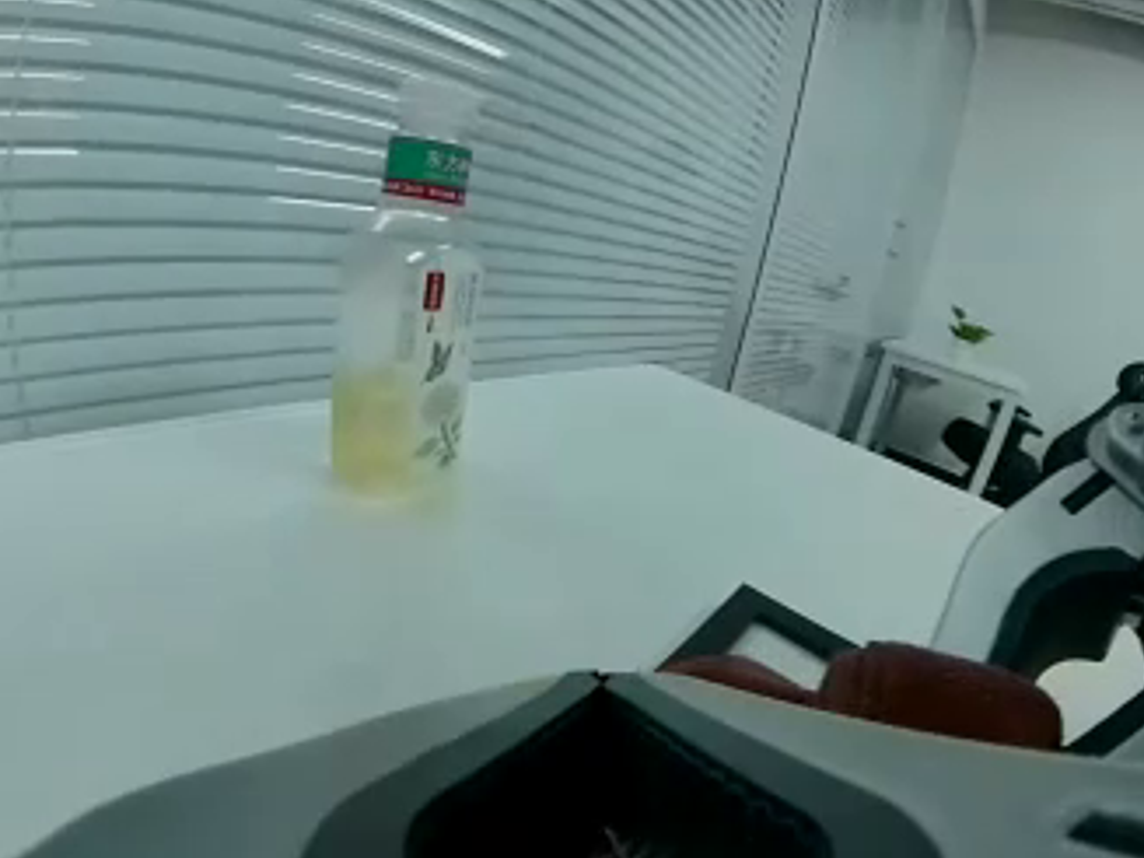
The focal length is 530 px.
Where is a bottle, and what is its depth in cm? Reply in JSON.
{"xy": [414, 264], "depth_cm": 22.5}
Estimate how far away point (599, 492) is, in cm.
32.2
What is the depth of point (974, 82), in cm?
239.7
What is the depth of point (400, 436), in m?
0.250
